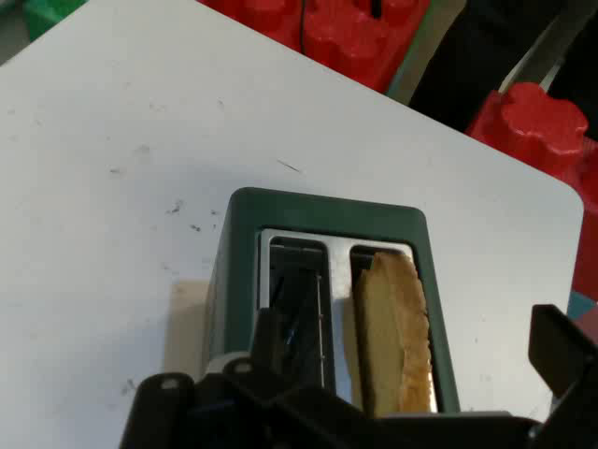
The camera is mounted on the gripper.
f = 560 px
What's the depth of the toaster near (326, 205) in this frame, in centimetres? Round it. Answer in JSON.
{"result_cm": 34}
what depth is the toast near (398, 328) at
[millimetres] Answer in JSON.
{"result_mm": 250}
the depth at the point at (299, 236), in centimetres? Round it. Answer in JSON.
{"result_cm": 33}
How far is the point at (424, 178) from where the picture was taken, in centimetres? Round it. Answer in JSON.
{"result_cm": 61}
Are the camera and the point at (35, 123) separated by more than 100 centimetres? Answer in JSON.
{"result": false}
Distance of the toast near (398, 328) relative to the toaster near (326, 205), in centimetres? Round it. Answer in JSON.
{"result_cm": 11}
